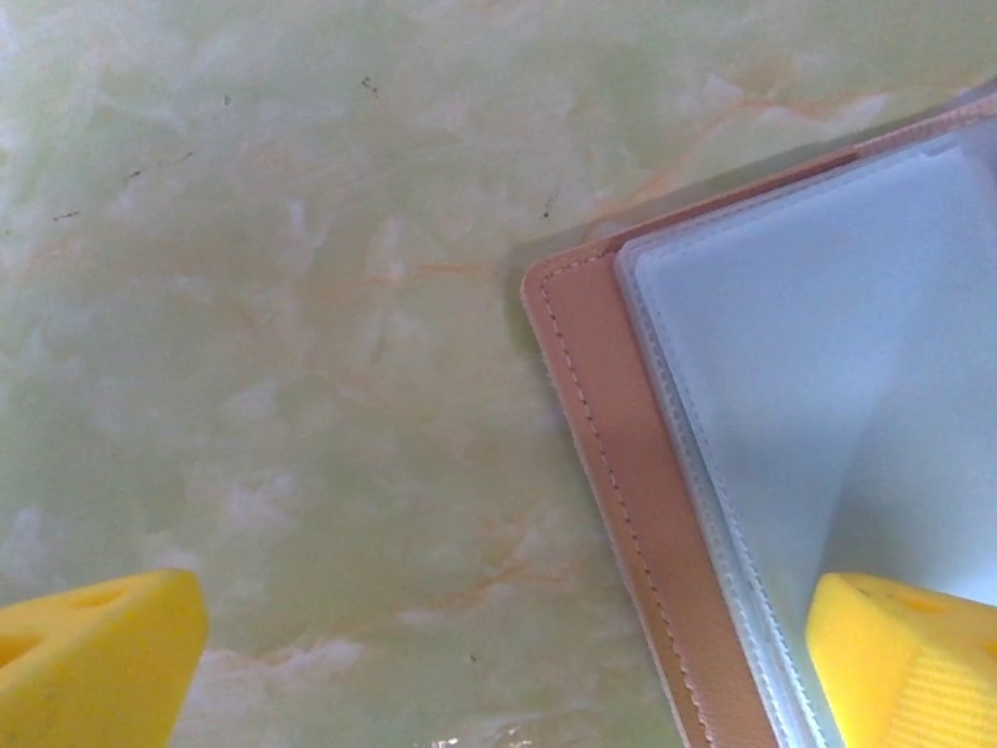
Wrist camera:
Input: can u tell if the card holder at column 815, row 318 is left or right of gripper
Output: Right, that's it.
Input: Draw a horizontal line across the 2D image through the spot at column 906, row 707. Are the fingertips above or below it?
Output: The fingertips appear above the spot at column 906, row 707 in the 2D image.
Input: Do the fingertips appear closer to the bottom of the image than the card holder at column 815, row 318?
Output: Yes.
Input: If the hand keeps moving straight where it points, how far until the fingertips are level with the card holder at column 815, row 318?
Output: Estimated 2.5 cm.
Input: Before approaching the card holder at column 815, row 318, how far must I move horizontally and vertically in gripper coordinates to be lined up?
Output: You'd move 5.1 cm right and 3.1 cm up.
